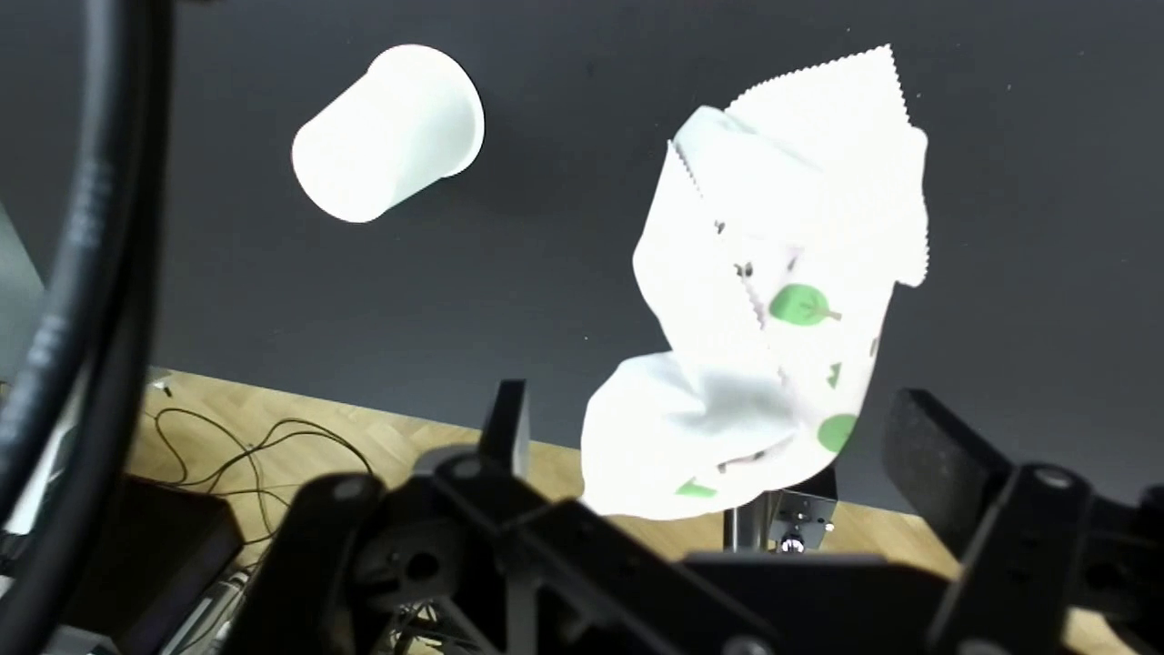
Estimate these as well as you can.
Query: Quick check: width of the white cup? Tell me briefly.
Result: Best guess: 7.5 centimeters.
Query: Determine the length of the white cloth. Tell me briefly.
Result: 16.7 centimeters end to end.
